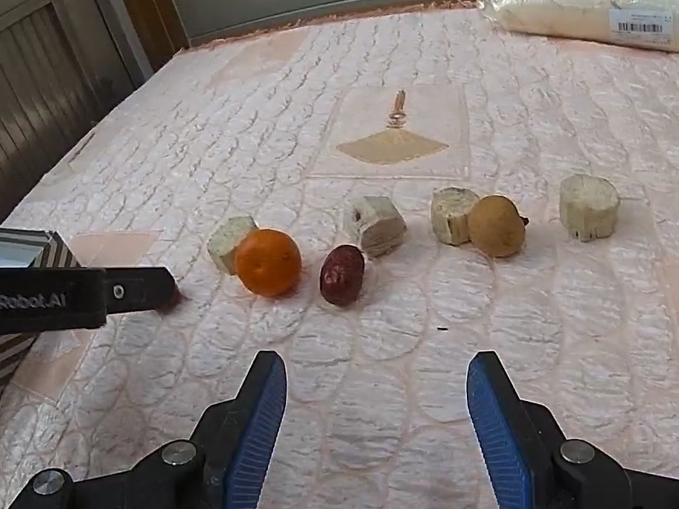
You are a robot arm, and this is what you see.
Input: Test: the resting orange at (268, 261) width greater than 45 mm?
Output: no
Input: Using depth, how far is the brown fruit at (342, 271) from the resting orange at (268, 261)? Report lengths in millimetres.
Output: The actual distance between the brown fruit at (342, 271) and the resting orange at (268, 261) is close to 35 mm.
